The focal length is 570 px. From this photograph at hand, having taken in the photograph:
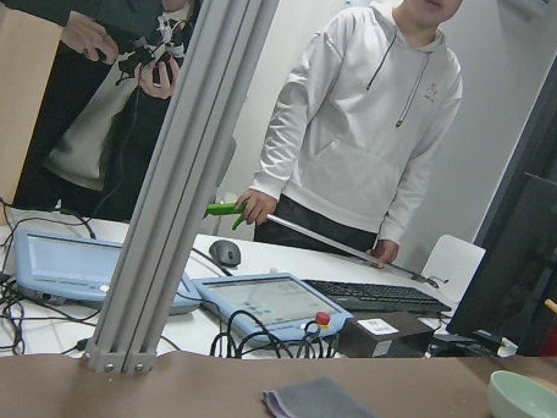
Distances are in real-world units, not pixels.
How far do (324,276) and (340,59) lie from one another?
2.137ft

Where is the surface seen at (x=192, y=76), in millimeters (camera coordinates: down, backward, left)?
(-123, -525, 80)

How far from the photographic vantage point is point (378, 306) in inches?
51.47

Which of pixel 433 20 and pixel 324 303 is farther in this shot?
pixel 433 20

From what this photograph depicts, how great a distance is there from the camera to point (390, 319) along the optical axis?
44.97 inches

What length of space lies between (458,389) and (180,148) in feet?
1.882

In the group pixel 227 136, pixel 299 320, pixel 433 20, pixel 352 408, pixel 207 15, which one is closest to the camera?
pixel 207 15

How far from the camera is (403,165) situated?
174.2 cm

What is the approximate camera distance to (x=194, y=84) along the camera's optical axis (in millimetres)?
527

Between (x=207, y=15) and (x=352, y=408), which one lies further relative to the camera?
(x=352, y=408)

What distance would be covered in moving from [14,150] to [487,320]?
961 millimetres

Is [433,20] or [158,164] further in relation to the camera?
[433,20]

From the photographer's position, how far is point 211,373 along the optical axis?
2.151 ft

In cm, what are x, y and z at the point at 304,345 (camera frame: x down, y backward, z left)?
(23.2, -97.8, -4.5)

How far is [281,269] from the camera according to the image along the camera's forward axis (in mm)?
1343

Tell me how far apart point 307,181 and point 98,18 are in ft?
2.643

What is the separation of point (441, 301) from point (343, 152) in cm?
50.4

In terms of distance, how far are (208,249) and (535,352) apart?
0.740 metres

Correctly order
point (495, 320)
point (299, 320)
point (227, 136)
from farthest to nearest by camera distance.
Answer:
1. point (495, 320)
2. point (299, 320)
3. point (227, 136)

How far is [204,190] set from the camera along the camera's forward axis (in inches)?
22.40

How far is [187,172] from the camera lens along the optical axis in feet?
1.812

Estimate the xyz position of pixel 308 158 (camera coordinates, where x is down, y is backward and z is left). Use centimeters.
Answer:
(-15.2, -169.2, -9.0)

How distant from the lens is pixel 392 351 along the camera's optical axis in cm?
109.4
